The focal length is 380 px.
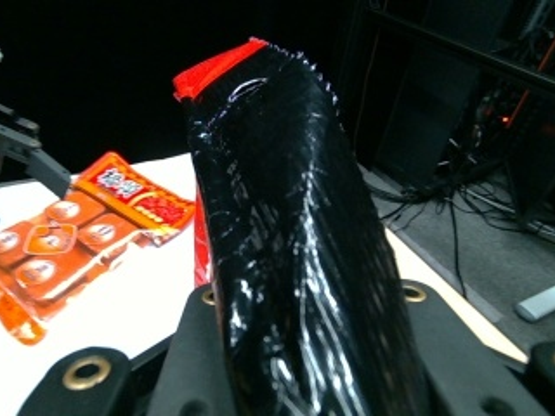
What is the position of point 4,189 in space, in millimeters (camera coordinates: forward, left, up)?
(502, 379, 25)

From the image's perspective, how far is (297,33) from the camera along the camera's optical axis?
1396mm

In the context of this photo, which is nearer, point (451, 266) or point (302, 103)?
point (302, 103)

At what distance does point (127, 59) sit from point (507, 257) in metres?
1.56

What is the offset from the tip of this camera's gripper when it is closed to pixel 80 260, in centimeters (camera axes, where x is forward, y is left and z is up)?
(29.9, 22.4, -5.3)

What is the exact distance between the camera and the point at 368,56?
56.66 inches

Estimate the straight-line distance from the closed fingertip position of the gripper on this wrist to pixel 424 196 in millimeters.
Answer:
1735

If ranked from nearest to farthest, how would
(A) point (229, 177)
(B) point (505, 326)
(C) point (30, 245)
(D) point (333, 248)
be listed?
(D) point (333, 248), (A) point (229, 177), (C) point (30, 245), (B) point (505, 326)

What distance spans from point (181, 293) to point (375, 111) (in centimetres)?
136.8

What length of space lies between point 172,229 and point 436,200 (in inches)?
60.97

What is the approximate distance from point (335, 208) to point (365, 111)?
1605 mm

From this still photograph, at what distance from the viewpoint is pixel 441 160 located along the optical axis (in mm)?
1655

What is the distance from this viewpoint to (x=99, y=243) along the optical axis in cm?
43.3

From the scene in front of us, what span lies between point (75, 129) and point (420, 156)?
51.91 inches

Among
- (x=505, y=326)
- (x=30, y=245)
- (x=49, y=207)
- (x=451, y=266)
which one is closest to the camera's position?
(x=30, y=245)

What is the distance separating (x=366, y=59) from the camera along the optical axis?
145.1 centimetres

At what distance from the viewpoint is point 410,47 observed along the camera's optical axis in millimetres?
1427

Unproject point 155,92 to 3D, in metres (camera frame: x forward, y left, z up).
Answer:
(1.114, 0.368, 0.347)

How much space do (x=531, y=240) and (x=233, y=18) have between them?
1507 mm

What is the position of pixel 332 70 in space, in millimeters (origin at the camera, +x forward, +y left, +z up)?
(1505, -215, 548)

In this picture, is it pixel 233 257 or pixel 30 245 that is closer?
pixel 233 257

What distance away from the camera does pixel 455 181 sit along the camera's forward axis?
177.2 centimetres

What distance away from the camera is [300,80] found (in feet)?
0.31

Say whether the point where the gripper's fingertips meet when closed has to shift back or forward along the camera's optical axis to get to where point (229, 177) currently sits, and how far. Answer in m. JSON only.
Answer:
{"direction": "back", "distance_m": 0.031}

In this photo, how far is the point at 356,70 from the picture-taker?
1.47 metres

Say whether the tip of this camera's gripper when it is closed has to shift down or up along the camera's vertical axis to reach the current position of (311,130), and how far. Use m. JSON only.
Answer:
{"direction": "up", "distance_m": 0.023}

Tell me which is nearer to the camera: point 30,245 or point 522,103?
point 30,245
